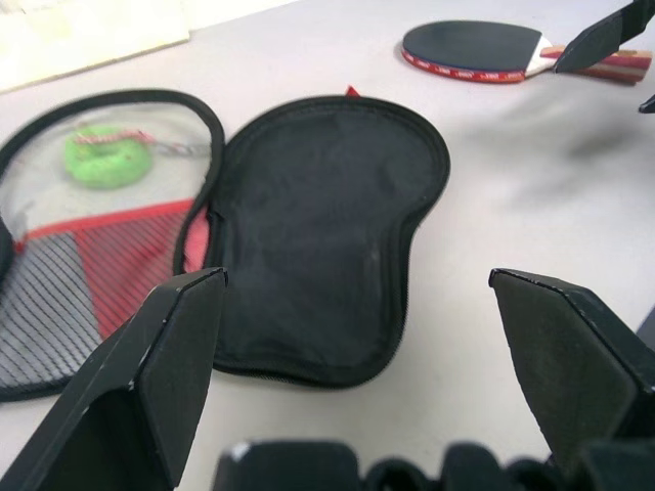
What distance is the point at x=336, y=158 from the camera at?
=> 30.7 cm
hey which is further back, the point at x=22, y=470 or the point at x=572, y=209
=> the point at x=572, y=209
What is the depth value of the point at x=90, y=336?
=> 21.6 cm
